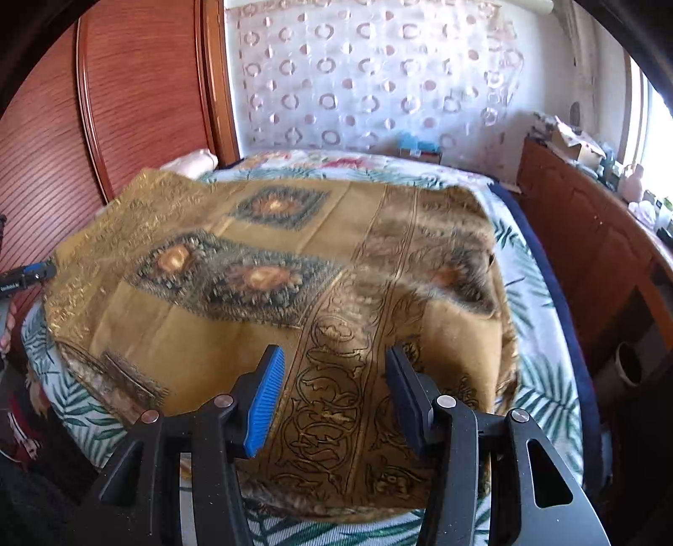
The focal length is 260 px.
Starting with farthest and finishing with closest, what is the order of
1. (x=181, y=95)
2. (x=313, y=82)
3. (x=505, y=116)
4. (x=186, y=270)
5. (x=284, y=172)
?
(x=313, y=82) > (x=505, y=116) > (x=181, y=95) > (x=284, y=172) > (x=186, y=270)

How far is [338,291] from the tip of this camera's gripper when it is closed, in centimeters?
5.5

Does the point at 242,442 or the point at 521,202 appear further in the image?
the point at 521,202

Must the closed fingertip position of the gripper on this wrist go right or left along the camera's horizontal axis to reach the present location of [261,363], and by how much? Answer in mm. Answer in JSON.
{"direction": "left", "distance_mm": 31}

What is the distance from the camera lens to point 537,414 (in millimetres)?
110

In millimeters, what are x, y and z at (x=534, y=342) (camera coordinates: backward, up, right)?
(-147, -41, 147)

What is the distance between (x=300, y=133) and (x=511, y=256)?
2067 mm

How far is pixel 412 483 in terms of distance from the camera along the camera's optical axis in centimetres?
8.7

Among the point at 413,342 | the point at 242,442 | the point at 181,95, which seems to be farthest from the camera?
the point at 181,95

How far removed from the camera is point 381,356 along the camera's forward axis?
0.438 ft

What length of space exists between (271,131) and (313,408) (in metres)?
2.285

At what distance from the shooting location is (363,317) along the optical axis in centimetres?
15.6

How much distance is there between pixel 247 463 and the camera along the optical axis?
0.095 meters

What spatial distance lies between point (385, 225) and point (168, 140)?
114.4 cm

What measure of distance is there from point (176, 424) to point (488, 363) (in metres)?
0.136

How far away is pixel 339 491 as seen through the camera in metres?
0.087

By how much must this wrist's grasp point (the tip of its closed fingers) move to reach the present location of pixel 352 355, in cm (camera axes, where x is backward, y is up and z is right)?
(-0.5, 0.0, 0.8)

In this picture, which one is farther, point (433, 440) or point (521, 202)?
point (521, 202)

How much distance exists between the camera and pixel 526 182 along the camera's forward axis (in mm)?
1396

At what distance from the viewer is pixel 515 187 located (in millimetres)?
1544

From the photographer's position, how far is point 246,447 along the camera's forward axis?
6.0 centimetres

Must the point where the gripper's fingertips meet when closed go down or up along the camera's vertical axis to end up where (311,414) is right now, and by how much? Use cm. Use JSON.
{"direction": "down", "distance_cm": 2.4}

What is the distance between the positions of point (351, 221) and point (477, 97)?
1886 mm

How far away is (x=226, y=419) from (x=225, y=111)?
2.346 metres

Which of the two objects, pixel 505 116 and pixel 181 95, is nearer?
pixel 181 95

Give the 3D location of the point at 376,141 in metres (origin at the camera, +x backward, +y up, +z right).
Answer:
(-1.743, 1.098, 0.318)

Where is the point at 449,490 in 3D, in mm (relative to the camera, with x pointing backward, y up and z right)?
(-41, -46, 26)
